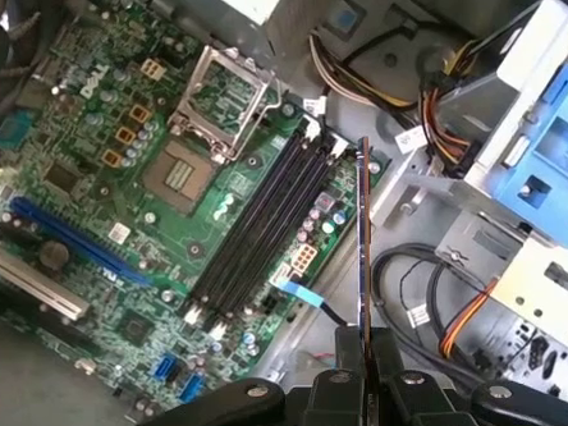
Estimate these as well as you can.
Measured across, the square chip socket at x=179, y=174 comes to 0.040 metres.
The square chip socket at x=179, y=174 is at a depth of 0.355 metres.
